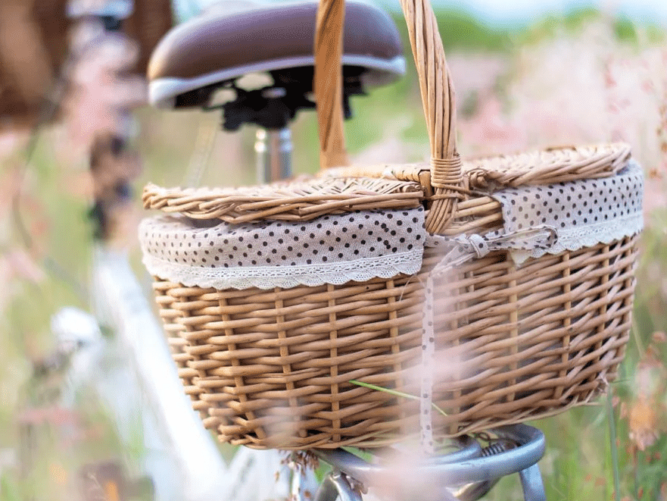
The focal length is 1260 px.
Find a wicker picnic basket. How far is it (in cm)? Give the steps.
Pixel: (398, 273)
Edge pixels: (163, 313), (638, 230)
Apparent span = √((638 − 163)² + (313 − 230)²) = 482 px
Real span ≈ 34.5 cm
Depth = focal length × real span / apparent span = 1260 × 34.5 / 482 = 90.2 cm
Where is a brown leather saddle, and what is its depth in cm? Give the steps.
Pixel: (263, 54)
Edge pixels: (150, 71), (400, 45)
Apparent span = √((400 − 150)² + (71 − 45)²) = 251 px
Real span ≈ 23.7 cm
Depth = focal length × real span / apparent span = 1260 × 23.7 / 251 = 119.0 cm
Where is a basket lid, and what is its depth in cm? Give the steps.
Pixel: (382, 188)
Edge pixels: (151, 209), (627, 157)
Apparent span = √((627 − 151)² + (209 − 157)²) = 479 px
Real span ≈ 34.2 cm
Depth = focal length × real span / apparent span = 1260 × 34.2 / 479 = 90.0 cm
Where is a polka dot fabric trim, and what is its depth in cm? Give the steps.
Pixel: (384, 237)
Edge pixels: (144, 263), (641, 207)
Apparent span = √((641 − 144)² + (263 − 207)²) = 500 px
Real span ≈ 35.3 cm
Depth = focal length × real span / apparent span = 1260 × 35.3 / 500 = 89.0 cm
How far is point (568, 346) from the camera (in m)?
0.930
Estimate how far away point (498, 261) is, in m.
0.902
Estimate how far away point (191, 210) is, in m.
0.919
